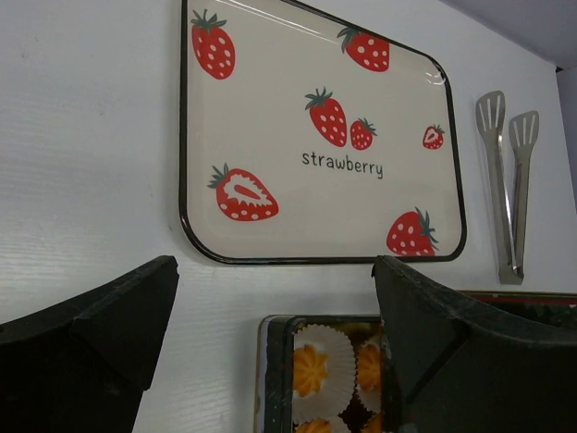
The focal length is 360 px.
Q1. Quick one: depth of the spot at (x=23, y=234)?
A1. about 23.6 centimeters

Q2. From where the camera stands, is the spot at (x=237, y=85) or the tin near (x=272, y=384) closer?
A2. the tin near (x=272, y=384)

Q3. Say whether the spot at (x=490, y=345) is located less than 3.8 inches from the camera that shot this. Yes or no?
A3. yes

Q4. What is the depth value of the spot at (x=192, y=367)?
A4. about 27.4 centimeters

